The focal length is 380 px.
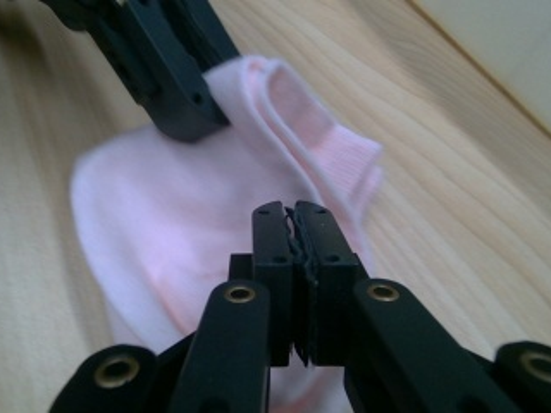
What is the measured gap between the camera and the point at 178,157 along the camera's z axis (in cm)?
10.6

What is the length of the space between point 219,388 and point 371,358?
2.4 cm

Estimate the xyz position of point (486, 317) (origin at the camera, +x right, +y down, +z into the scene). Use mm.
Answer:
(73, 39, 133)

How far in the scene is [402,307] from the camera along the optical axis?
0.192 feet

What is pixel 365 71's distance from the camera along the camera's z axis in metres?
0.196

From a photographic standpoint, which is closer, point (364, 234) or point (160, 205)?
point (160, 205)

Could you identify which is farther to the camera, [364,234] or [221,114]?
[364,234]

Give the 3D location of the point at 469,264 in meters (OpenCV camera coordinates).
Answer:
(0.072, 0.022, 0.143)

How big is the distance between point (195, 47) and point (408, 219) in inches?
3.97

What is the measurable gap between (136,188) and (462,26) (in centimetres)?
19.6

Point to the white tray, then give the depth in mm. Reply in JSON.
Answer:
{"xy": [534, 59], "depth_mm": 178}

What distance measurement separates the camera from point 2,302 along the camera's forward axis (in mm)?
112

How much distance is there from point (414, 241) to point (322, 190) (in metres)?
0.052

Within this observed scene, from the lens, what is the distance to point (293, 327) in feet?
0.236

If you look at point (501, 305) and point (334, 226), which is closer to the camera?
point (334, 226)

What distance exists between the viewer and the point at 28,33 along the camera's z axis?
0.584 feet

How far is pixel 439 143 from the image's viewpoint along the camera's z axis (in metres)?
0.175

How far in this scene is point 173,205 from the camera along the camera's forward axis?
0.105 meters
